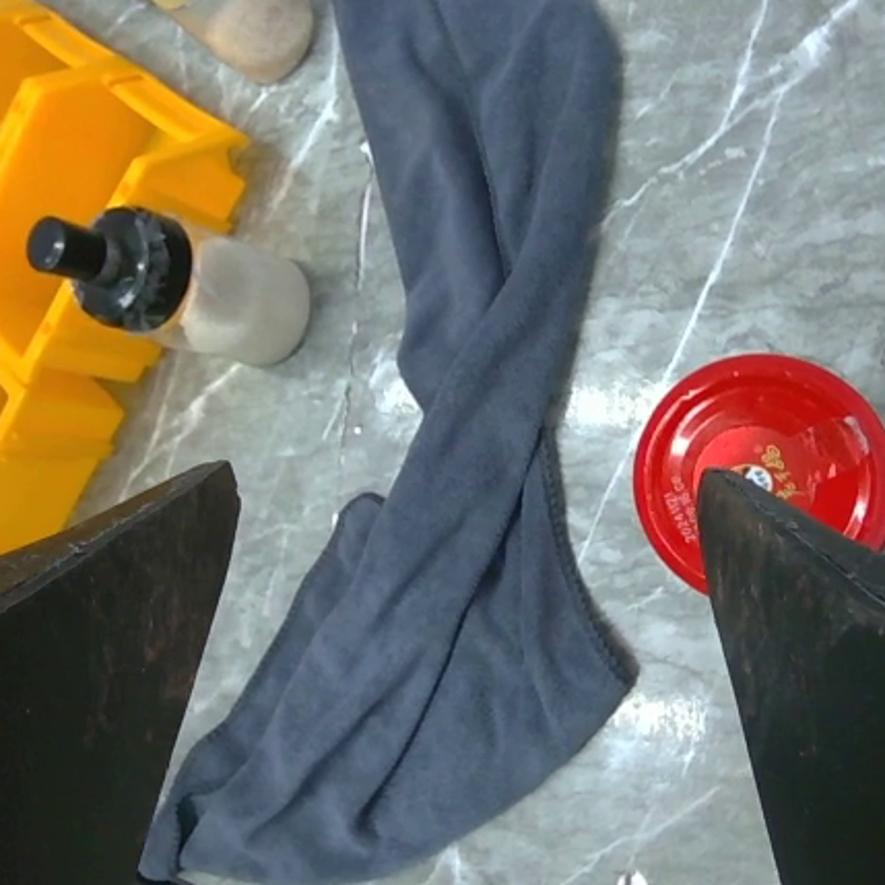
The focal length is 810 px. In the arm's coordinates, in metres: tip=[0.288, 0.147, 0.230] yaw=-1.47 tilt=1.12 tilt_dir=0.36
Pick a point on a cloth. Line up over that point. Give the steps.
Cloth: pixel (440, 669)
Where the gripper would land: (623, 500)
Gap right in the image ~ -0.133 m
Gap up in the image ~ -0.072 m
Image right, in the arm's axes = (cos(yaw), sin(yaw)) = (cos(-1.47), sin(-1.47)) = (0.101, -0.995)
Image up, in the arm's axes = (-sin(yaw), cos(yaw)) = (0.995, 0.101)
Move = gap right * image right + gap up * image up = -0.133 * (0.101, -0.995) + (-0.072) * (0.995, 0.101) = (-0.085, 0.125) m
Target = tip + move = (0.288, 0.147) + (-0.085, 0.125) = (0.203, 0.272) m
Length of the move = sqrt((-0.085)**2 + 0.125**2) = 0.151 m
Lined up to begin with (within 0.02 m)? 0.151 >= 0.02, so no
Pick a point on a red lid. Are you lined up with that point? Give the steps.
Red lid: pixel (774, 419)
Where the gripper would land: (623, 500)
Gap right in the image ~ 0.042 m
Gap up in the image ~ 0.019 m
Image right, in the arm's axes = (cos(yaw), sin(yaw)) = (cos(-1.47), sin(-1.47)) = (0.101, -0.995)
Image up, in the arm's axes = (-sin(yaw), cos(yaw)) = (0.995, 0.101)
Move = gap right * image right + gap up * image up = 0.042 * (0.101, -0.995) + 0.019 * (0.995, 0.101) = (0.023, -0.040) m
Target = tip + move = (0.288, 0.147) + (0.023, -0.040) = (0.311, 0.107) m
Length of the move = sqrt(0.023**2 + (-0.040)**2) = 0.046 m
Lined up (within 0.02 m)? 0.046 >= 0.02, so no
